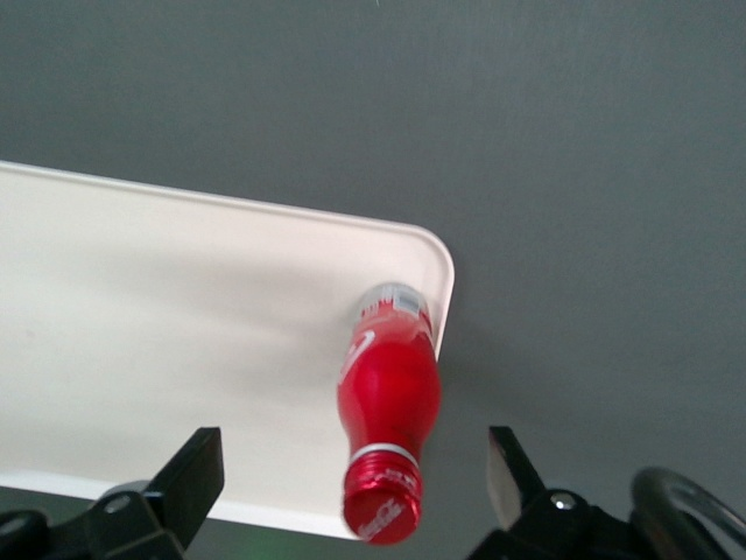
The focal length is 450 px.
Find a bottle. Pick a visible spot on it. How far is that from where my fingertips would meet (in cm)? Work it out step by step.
Where the fingertips would meet: pixel (350, 435), depth ~ 15.5 cm
Bottle: pixel (387, 403), depth ~ 19.2 cm
Ahead = object depth - fingertip depth = 19.2 - 15.5 = 3.7 cm
Right of the fingertips ~ 1.4 cm
Down from the fingertips ~ -0.1 cm
Distance = sqrt(ahead**2 + right**2 + down**2) = sqrt(3.7**2 + 1.4**2 + (-0.1)**2) = 4.0 cm
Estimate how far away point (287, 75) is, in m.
0.281
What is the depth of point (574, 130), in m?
0.286
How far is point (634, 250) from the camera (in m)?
0.307
